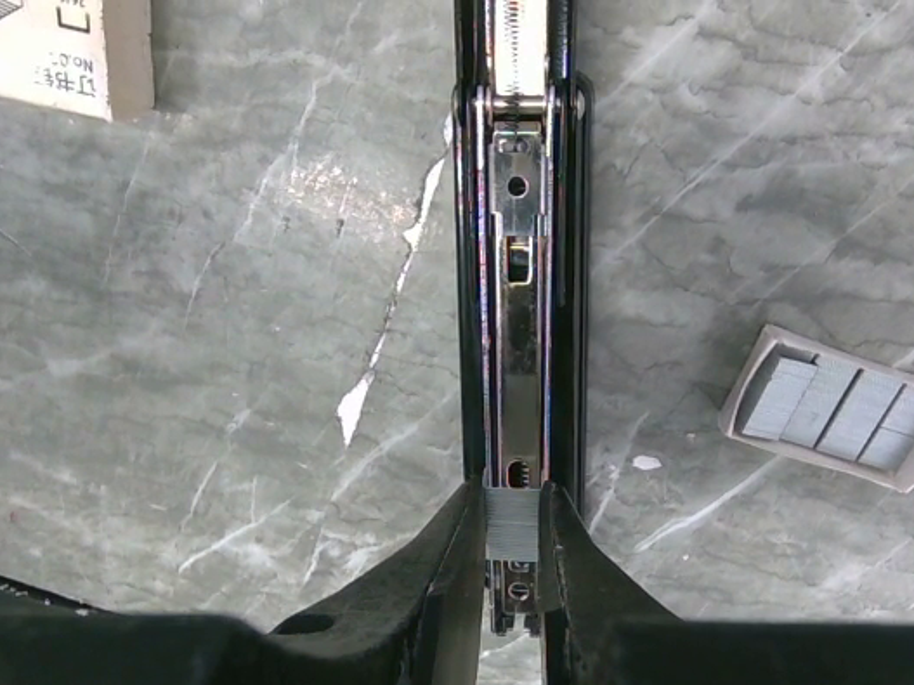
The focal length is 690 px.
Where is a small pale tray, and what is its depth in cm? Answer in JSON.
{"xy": [737, 399], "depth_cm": 17.9}
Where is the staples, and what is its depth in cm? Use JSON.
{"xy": [510, 526], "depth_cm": 15.5}
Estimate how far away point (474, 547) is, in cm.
11.2
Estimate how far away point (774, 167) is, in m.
0.164
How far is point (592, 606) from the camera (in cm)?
8.1
